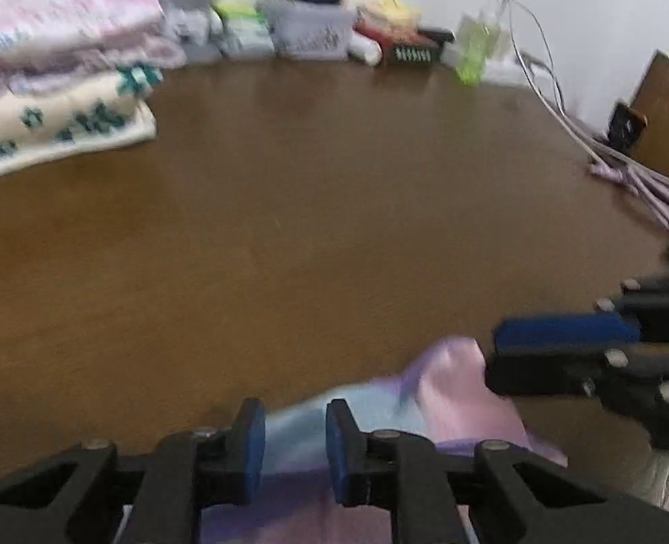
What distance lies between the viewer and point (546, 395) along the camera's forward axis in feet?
0.55

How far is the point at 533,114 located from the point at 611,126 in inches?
5.90

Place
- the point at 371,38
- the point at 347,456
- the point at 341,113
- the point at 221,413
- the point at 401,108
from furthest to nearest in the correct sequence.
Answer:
the point at 371,38, the point at 401,108, the point at 341,113, the point at 221,413, the point at 347,456

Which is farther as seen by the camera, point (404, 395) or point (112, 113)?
point (112, 113)

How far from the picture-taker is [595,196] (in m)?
0.47

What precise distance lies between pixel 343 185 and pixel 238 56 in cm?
26.0

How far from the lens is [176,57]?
1.023 ft

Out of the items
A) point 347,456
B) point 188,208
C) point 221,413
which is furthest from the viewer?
point 188,208

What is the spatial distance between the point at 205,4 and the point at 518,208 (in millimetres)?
361

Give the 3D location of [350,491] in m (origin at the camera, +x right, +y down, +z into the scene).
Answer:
(0.004, 0.047, 0.099)

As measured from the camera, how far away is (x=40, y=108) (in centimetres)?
25.7

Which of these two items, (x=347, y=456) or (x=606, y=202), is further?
(x=606, y=202)

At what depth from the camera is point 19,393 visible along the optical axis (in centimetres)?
16.2

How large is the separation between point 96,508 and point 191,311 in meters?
0.15

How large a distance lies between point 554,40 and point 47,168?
3.585 ft

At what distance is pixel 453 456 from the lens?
101mm

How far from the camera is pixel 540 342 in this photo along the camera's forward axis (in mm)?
173

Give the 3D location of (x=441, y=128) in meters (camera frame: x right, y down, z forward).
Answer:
(0.106, -0.141, 0.473)

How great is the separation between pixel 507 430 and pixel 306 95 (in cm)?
36.1

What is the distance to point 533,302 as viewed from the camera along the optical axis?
29.3 cm

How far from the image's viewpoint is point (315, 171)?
34.2cm

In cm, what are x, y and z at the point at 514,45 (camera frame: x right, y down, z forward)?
(29.4, -36.6, 71.3)
